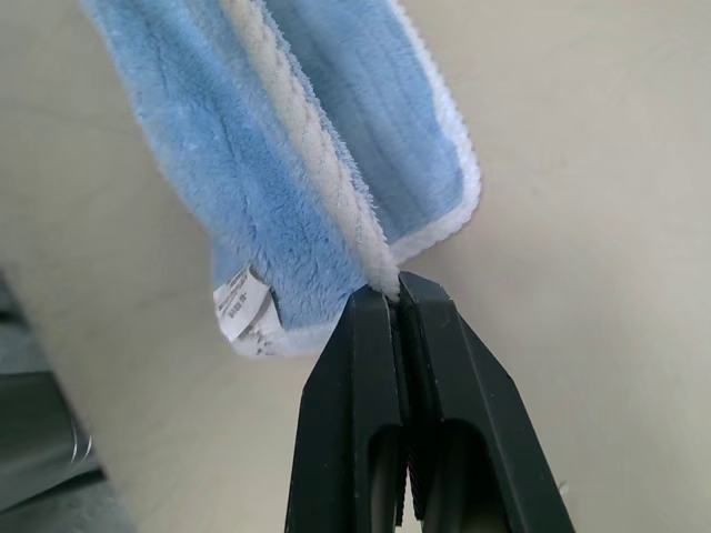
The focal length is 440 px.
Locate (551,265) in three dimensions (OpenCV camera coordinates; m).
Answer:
(0.081, 0.000, 0.176)

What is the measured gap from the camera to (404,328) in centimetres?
7.7

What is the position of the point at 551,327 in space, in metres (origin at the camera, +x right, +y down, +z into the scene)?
(0.079, 0.024, 0.170)

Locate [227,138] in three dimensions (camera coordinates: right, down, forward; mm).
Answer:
(-38, -40, 137)

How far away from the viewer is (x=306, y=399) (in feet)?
0.210

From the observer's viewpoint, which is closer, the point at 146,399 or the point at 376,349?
the point at 376,349

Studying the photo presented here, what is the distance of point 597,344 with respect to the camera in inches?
6.74

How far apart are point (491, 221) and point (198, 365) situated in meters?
0.124

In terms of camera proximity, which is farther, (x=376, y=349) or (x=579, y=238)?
(x=579, y=238)

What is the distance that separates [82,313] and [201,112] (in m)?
0.085

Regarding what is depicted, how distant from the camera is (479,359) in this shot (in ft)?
0.224

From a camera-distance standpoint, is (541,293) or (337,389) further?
(541,293)

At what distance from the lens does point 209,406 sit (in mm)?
151

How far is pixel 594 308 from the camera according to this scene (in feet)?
0.572

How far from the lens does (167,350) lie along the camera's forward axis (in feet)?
0.507

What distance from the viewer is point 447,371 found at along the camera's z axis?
6.4 centimetres

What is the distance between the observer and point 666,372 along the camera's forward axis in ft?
0.567

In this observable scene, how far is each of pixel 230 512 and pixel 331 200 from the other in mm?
117

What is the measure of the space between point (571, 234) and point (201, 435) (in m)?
0.162

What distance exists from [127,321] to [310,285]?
0.245 feet

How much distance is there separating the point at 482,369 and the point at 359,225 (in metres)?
0.036
